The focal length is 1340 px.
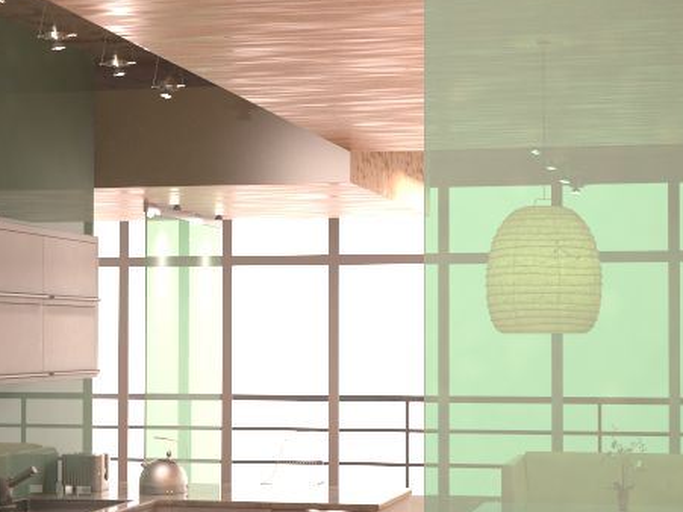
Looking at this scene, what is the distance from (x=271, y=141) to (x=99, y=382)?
18.6 ft

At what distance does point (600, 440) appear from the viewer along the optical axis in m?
1.95

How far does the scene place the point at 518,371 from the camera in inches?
78.5

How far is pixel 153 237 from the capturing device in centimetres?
895

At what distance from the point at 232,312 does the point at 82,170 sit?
4.69 m

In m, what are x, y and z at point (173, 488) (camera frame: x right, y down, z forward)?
(-0.90, 1.26, 7.29)

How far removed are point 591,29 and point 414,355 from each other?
10058 millimetres

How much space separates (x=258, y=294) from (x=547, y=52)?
1047 cm

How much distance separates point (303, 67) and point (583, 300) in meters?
3.41

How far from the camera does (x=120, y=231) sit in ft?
42.0

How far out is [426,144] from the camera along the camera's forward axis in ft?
6.73

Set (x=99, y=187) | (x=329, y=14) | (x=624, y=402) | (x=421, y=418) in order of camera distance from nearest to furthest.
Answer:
1. (x=624, y=402)
2. (x=329, y=14)
3. (x=99, y=187)
4. (x=421, y=418)

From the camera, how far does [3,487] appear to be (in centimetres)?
684

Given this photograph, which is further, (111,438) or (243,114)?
(111,438)

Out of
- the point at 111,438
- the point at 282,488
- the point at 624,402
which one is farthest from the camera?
the point at 111,438

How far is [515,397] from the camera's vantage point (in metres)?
1.99

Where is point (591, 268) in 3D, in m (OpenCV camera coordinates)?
(0.37, 0.02, 1.97)

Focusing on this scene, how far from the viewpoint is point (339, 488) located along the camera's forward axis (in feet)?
24.5

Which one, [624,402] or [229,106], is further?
[229,106]

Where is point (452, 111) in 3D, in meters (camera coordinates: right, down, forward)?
(0.17, -0.22, 2.05)

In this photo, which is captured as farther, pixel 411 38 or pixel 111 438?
pixel 111 438

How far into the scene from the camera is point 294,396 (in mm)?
12254

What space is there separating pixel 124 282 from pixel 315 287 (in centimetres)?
185
